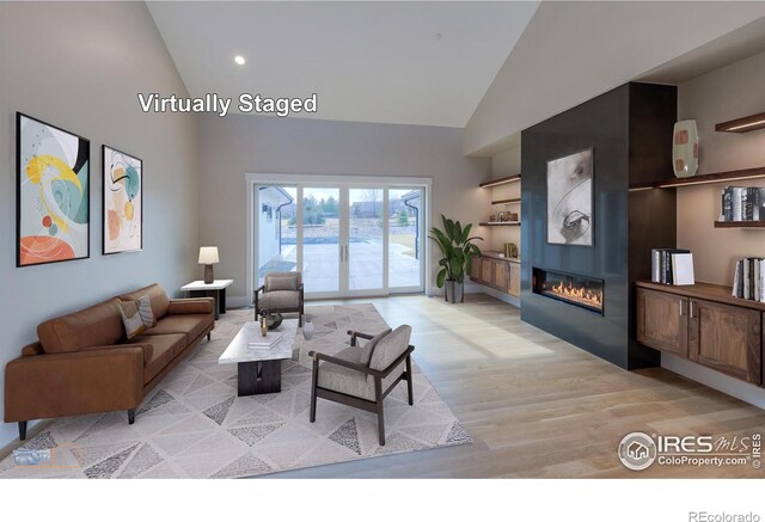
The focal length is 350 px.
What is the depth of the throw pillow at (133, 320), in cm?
349.7
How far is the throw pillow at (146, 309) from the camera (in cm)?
377.1
